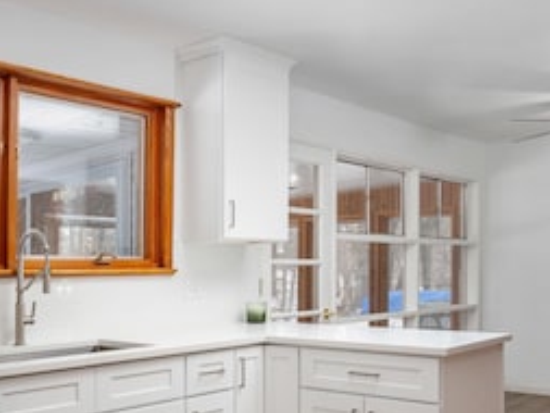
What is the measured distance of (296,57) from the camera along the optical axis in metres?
4.06

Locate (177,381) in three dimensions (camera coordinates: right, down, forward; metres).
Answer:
(-0.42, 0.74, 2.89)

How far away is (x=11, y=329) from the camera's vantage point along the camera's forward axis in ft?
9.60

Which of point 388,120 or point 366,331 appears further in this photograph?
point 388,120

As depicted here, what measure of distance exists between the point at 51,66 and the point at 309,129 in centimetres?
204

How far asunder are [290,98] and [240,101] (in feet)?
3.25

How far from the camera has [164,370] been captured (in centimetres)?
284

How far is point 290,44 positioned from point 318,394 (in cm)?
183

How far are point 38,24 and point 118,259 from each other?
1154 millimetres

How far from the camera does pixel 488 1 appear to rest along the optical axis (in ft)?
10.9

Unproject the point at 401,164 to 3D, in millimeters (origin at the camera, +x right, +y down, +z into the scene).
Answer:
(1007, -329, 5835)

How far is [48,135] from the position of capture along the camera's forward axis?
3.24 metres

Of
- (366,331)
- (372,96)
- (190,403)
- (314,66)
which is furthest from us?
(372,96)

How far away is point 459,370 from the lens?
116 inches

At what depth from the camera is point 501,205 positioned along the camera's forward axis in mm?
7039

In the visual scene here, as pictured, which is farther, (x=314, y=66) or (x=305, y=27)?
(x=314, y=66)

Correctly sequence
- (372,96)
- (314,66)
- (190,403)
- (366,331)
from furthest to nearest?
(372,96) → (314,66) → (366,331) → (190,403)

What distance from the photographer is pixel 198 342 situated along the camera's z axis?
119 inches

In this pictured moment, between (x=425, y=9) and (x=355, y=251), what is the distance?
238cm

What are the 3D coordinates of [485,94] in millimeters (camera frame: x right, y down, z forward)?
(1445, -760, 5067)

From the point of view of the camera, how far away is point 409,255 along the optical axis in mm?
6024

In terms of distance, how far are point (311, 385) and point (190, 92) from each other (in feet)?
5.49

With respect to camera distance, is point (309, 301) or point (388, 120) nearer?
point (309, 301)
